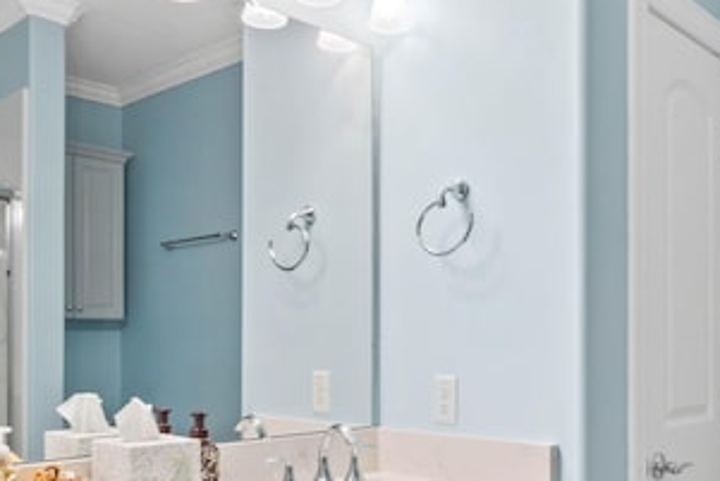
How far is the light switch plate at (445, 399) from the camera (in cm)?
216.4
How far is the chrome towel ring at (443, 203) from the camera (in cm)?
213.4
